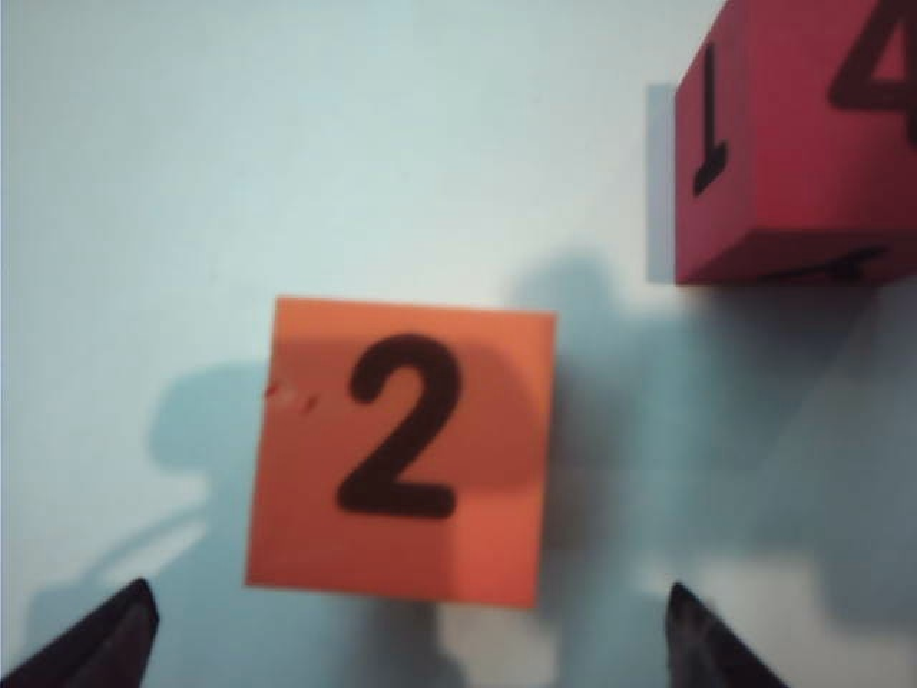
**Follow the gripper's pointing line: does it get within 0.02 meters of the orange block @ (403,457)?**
Yes

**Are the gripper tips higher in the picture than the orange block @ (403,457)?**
No

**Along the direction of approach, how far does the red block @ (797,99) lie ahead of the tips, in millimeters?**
About 59 millimeters

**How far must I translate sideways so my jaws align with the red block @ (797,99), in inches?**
Right 2.6 inches

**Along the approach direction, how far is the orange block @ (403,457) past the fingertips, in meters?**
About 0.024 meters

